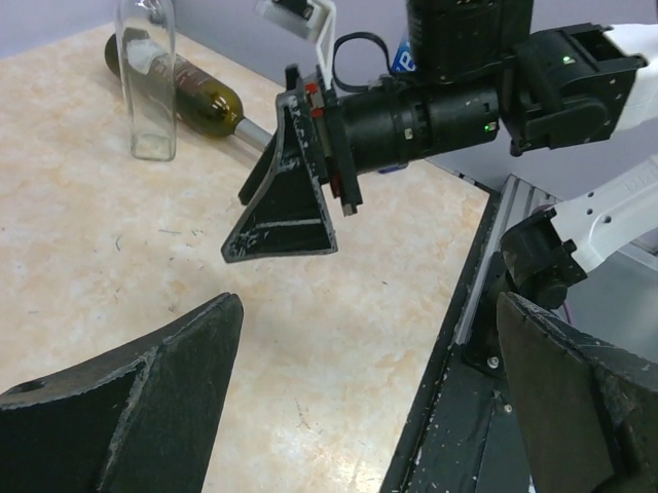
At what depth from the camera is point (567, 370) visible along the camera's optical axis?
93mm

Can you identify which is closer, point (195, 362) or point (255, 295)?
point (195, 362)

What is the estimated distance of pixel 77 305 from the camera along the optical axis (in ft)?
1.475

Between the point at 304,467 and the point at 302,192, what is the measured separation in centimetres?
26.1

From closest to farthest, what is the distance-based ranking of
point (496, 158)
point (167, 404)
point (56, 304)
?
point (167, 404) → point (56, 304) → point (496, 158)

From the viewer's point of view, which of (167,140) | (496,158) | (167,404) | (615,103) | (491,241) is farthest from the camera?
(496,158)

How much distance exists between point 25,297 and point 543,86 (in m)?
0.479

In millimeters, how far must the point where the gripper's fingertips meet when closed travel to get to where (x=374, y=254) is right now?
435

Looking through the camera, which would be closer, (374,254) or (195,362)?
(195,362)

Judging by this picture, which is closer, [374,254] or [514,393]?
[514,393]

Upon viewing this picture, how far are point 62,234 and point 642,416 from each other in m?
0.546

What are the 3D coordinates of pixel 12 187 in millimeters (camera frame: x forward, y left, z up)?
(521, 350, 66)

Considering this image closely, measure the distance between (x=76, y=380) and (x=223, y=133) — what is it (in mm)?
582

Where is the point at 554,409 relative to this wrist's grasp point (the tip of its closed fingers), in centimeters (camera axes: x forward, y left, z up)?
(-5.0, -3.9, -1.9)

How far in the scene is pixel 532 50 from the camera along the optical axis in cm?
26.1

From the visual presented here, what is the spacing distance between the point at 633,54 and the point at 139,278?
0.477 metres

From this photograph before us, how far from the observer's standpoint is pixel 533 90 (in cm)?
26.9

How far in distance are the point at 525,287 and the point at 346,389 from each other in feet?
0.711

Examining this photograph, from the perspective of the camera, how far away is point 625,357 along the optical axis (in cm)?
8.7

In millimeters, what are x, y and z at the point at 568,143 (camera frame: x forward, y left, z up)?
(286, -161, 70)

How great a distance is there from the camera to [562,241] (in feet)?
1.411

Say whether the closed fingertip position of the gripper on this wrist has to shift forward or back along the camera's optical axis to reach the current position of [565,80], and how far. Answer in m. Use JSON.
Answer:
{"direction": "forward", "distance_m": 0.109}

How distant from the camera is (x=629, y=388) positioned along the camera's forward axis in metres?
0.070

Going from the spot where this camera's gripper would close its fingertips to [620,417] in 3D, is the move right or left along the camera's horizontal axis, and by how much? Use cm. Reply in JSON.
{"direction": "right", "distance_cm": 3.7}

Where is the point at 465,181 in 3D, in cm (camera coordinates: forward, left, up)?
(73.2, -23.0, 11.0)

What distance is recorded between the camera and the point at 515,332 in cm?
12.5

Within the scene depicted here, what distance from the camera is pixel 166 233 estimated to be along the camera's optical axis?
20.79 inches
